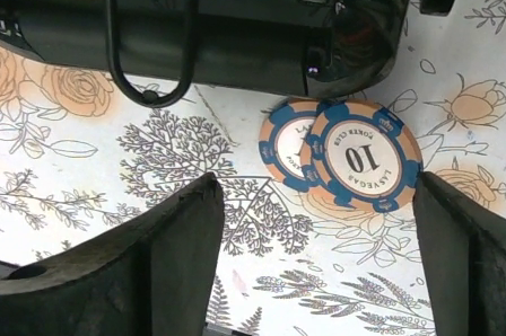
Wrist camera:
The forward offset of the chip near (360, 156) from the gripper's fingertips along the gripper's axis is 1.2 cm.
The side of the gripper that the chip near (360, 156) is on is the right.
